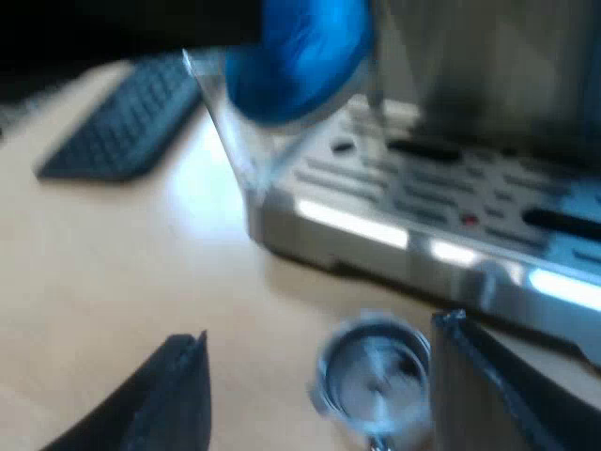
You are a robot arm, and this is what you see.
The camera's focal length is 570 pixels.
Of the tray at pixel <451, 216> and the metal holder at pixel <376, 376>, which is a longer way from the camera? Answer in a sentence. It's the tray.
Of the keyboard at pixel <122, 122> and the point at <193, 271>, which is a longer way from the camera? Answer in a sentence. It's the keyboard at pixel <122, 122>.
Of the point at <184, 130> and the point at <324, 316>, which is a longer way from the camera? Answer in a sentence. It's the point at <184, 130>.
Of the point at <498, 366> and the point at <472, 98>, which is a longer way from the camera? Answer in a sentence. It's the point at <472, 98>.
